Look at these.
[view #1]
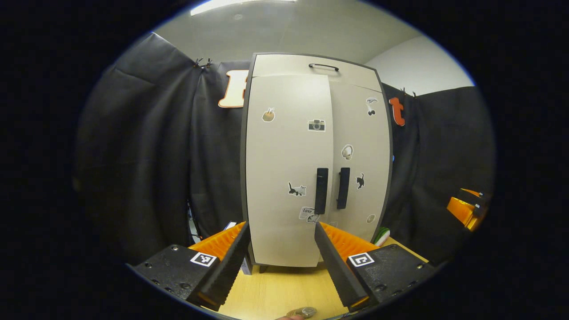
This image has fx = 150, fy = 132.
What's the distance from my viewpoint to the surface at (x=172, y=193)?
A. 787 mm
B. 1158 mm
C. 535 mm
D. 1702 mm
C.

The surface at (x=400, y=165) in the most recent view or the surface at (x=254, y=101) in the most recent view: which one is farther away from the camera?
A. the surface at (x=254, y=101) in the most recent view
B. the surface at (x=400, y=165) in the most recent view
B.

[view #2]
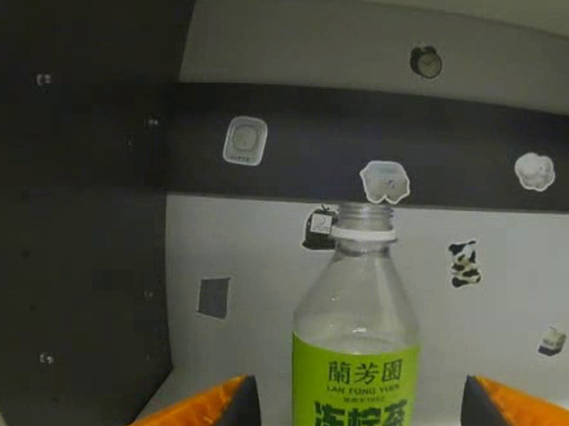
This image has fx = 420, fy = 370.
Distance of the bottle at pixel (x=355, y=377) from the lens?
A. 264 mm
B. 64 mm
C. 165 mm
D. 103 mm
C.

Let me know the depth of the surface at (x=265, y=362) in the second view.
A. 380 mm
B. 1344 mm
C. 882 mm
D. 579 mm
A.

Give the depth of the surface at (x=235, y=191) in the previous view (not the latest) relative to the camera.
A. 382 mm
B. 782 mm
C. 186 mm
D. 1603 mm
B.

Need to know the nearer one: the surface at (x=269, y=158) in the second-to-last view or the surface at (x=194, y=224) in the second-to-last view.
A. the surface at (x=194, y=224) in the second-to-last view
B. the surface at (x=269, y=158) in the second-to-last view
B.

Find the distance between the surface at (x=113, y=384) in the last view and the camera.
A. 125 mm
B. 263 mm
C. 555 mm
B.

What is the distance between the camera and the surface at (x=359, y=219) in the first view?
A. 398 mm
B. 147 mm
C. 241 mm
A.

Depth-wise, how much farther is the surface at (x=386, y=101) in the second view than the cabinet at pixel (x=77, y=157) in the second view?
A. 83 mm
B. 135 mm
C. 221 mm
B.

